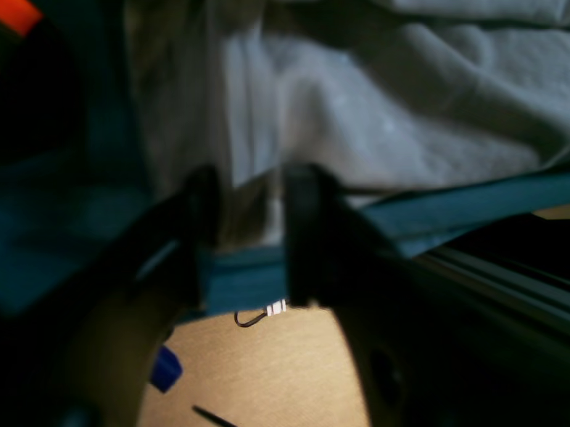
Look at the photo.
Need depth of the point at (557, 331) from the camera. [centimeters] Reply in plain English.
The distance between the lens and the point at (557, 331) is 24.4 cm.
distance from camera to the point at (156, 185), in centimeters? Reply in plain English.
The estimated depth of the point at (156, 185) from the camera is 12.8 cm.
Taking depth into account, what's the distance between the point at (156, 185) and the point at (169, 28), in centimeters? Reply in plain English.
From the point at (156, 185) to the point at (169, 28) it is 5.5 cm.
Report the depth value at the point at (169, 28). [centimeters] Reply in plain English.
The point at (169, 28) sits 10.7 cm from the camera.
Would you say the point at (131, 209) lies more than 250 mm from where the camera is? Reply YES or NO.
NO
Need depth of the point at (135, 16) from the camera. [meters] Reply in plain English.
Along the camera's viewing axis, the point at (135, 16) is 0.110 m out.
